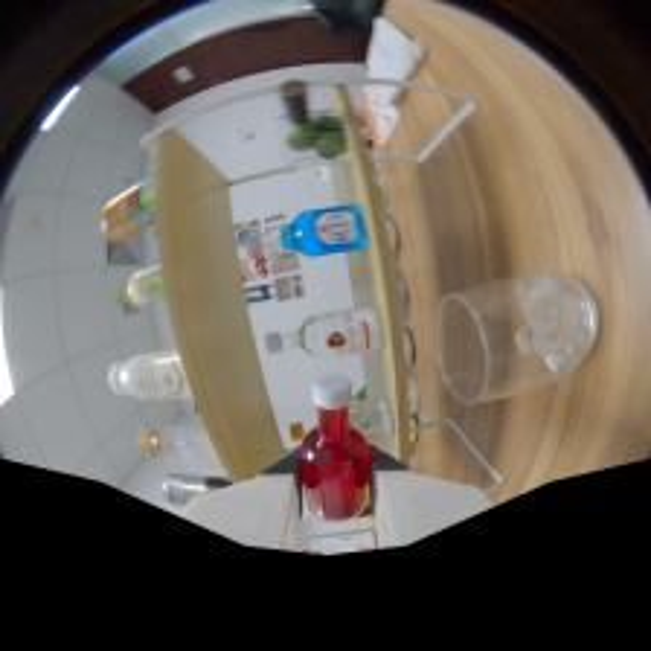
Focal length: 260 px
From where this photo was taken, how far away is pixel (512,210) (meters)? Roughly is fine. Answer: 0.18 meters
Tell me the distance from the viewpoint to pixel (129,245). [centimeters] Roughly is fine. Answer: 168 centimeters
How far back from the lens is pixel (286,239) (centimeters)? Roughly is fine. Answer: 20 centimeters
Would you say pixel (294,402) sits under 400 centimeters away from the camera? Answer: yes
